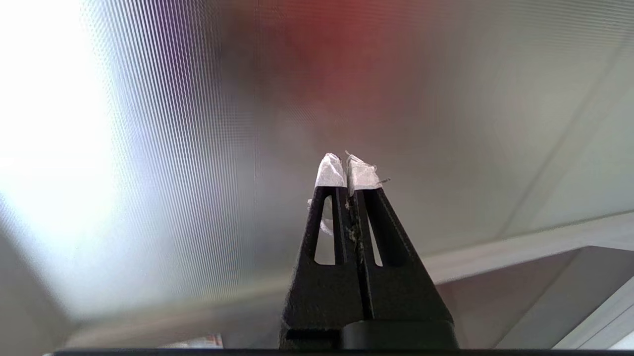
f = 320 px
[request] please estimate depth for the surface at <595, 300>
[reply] 0.414m
